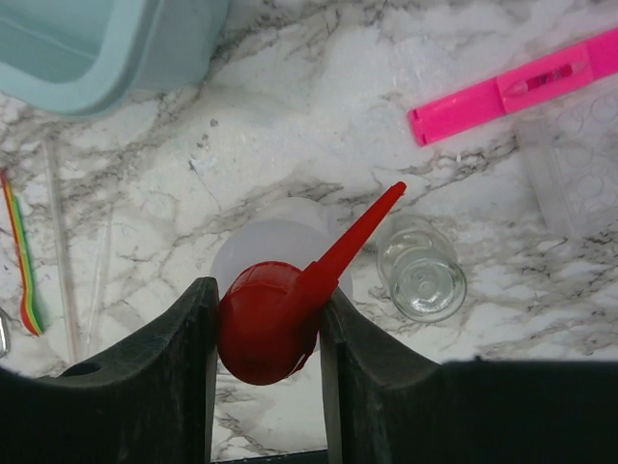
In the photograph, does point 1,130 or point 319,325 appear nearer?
point 319,325

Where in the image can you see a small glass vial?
[421,280]

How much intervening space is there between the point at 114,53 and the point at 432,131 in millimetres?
200

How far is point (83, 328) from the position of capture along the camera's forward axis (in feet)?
1.131

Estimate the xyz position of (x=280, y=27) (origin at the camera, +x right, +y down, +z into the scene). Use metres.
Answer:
(-0.019, -0.136, 0.279)

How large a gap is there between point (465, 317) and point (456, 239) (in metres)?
0.059

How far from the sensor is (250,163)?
300 mm

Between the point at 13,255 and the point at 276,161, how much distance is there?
241 millimetres

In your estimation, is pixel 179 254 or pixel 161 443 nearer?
pixel 161 443

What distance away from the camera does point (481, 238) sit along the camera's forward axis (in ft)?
0.967

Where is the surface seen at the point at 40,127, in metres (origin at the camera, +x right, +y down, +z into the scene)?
(-0.209, -0.081, 0.311)

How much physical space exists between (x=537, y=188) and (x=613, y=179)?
45 mm

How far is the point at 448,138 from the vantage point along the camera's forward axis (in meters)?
0.283

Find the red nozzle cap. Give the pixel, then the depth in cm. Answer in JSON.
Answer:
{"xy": [263, 333], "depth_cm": 11.6}

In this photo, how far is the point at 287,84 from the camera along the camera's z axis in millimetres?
286

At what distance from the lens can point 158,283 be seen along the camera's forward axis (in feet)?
1.079

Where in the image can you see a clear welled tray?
(616, 135)

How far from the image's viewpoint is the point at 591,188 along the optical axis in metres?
0.280

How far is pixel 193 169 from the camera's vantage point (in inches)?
12.03

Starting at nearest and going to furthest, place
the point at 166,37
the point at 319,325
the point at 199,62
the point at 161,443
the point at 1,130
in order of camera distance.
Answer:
the point at 161,443
the point at 319,325
the point at 166,37
the point at 199,62
the point at 1,130
